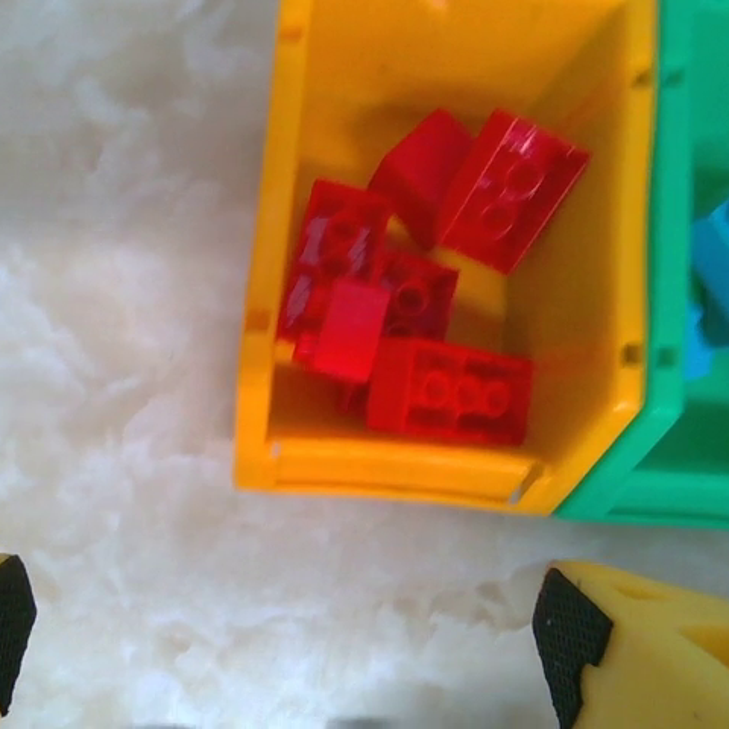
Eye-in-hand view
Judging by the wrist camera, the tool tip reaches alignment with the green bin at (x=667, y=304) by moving up.
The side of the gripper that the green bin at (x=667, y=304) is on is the right.
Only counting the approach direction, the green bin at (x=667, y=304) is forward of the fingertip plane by 10.1 cm.
